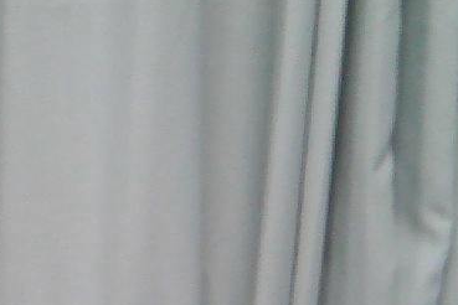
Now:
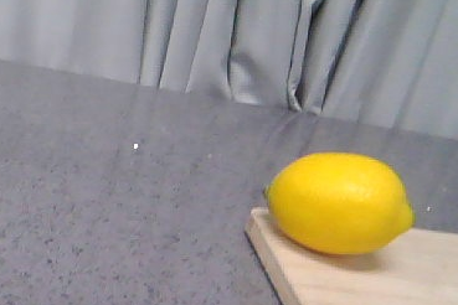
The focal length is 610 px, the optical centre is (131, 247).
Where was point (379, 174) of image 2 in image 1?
out of view
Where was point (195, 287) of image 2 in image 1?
out of view
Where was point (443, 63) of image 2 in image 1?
out of view
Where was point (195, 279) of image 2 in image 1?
out of view
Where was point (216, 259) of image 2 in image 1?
out of view
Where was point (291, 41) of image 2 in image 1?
out of view
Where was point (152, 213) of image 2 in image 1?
out of view
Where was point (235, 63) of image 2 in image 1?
out of view
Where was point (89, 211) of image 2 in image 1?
out of view
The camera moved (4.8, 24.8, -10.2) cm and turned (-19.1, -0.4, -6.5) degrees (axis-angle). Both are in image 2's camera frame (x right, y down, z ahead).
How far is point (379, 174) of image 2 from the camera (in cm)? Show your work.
Match in image 1: out of view, so can't triangulate
Depth by eye ≈ 37.3 cm
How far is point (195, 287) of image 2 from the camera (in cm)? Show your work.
Match in image 1: out of view, so can't triangulate
Depth by eye ≈ 37.5 cm
